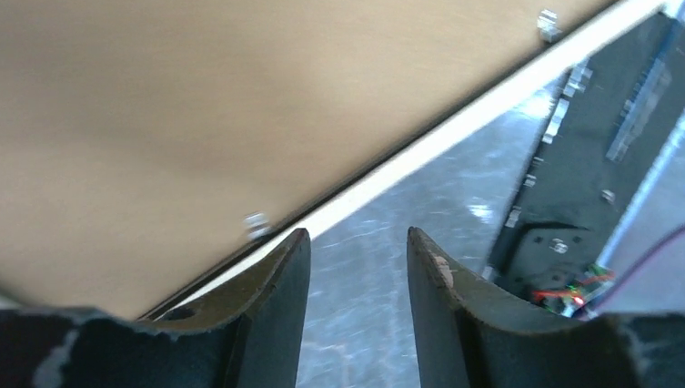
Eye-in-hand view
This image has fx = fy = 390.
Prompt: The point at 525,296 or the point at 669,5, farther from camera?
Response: The point at 525,296

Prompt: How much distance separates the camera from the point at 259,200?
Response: About 9 in

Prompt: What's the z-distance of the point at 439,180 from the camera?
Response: About 10 in

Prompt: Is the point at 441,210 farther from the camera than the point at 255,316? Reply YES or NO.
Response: YES

